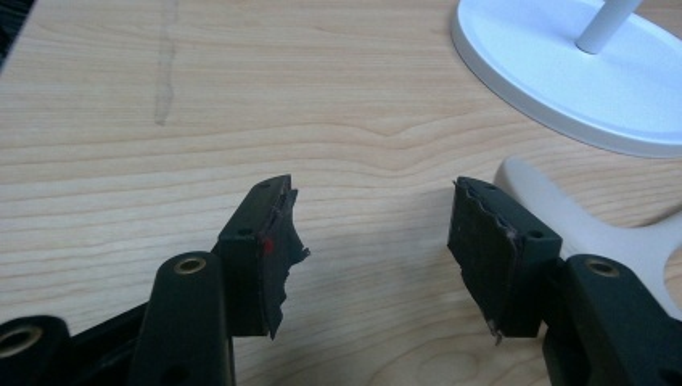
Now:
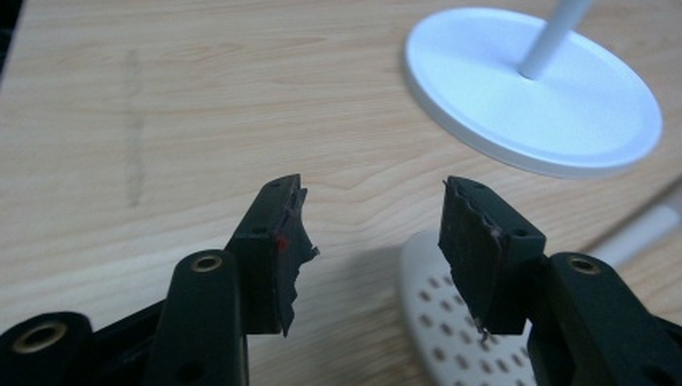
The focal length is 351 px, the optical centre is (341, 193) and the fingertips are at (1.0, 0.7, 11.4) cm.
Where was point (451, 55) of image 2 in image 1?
[504, 23]
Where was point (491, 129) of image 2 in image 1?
[547, 96]
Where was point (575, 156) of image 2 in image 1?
[638, 132]
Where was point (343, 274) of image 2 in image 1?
[380, 217]
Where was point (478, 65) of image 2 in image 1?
[533, 35]
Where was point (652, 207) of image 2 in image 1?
out of view
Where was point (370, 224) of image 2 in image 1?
[410, 172]
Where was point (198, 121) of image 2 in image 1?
[234, 54]
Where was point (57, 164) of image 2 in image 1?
[84, 77]
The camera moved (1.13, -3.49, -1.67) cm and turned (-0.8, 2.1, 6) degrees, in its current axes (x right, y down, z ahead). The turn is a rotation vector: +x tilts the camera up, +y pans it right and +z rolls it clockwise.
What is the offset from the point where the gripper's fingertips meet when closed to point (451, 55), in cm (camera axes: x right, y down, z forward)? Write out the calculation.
In image 1: (504, 23)
Lens distortion: small
With the camera's turn undone = (504, 23) rotated by (0.8, -2.1, -6) degrees = (471, 4)
Parallax in y = 4 - 55 = -51 px
Pixels from centre = 4 - 193 = -189 px
Depth = (focal length * move down - pixels from centre * move ahead) / parallax = (351 * (-3.49) - (-189) * (-1.67)) / (-51) = (-1224.99 - 315.63) / (-51) = -1540.62 / (-51) = 30.2 cm
Right of the camera = (x - centre x) * depth / focal length = (451 - 341) * 30.2 / 351 = 9.5 cm
Down from the camera = (y - centre y) * depth / focal length = (55 - 193) * 30.2 / 351 = -11.9 cm
From the fingertips = (right, down, depth) - fingertips = (9.5, -11.9, 30.2) - (1.0, 0.7, 11.4) = (8.5, -12.6, 18.8) cm
Would the fingertips close on that exact spot? no
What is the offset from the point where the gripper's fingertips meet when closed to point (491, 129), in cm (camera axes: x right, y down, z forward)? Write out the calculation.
In image 1: (547, 96)
Lens distortion: small
With the camera's turn undone = (547, 96) rotated by (0.8, -2.1, -6) degrees = (520, 73)
Parallax in y = 73 - 129 = -56 px
Pixels from centre = 73 - 193 = -120 px
Depth = (focal length * move down - pixels from centre * move ahead) / parallax = (351 * (-3.49) - (-120) * (-1.67)) / (-56) = (-1224.99 - 200.4) / (-56) = -1425.39 / (-56) = 25.5 cm
Right of the camera ~ 11.0 cm
Down from the camera ~ -4.7 cm
From the fingertips = (right, down, depth) - fingertips = (11.0, -4.7, 25.5) - (1.0, 0.7, 11.4) = (10.0, -5.4, 14.1) cm
Would the fingertips close on that exact spot? no
